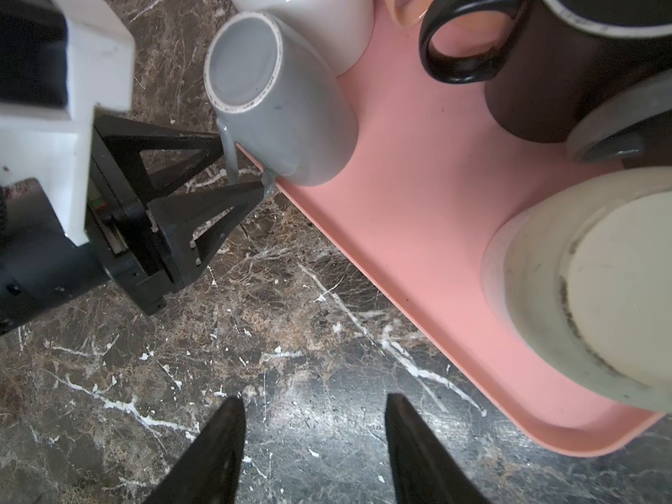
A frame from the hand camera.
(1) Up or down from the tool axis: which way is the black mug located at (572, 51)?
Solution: up
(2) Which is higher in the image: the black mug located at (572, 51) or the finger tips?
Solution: The black mug located at (572, 51)
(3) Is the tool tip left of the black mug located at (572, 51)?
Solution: Yes
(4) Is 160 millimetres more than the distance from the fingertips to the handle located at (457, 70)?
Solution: No
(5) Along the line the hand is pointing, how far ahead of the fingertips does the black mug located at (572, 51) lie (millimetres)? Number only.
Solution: 73
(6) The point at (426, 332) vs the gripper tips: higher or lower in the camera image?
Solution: Higher
